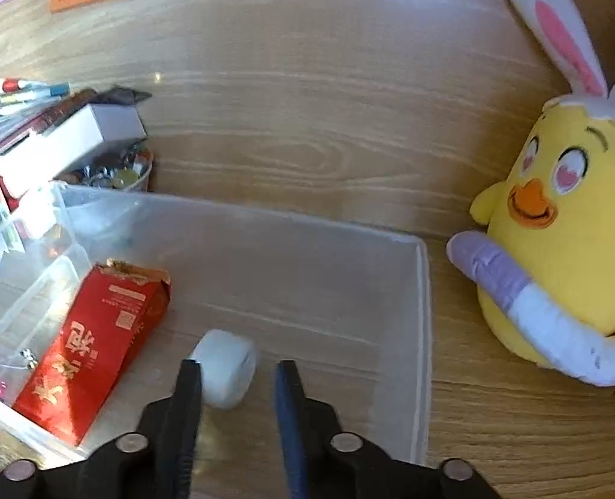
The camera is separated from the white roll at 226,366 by 164mm.
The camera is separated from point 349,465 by 69mm.
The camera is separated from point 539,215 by 184mm.
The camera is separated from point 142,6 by 242mm.
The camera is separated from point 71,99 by 243mm.
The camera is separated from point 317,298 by 233mm.
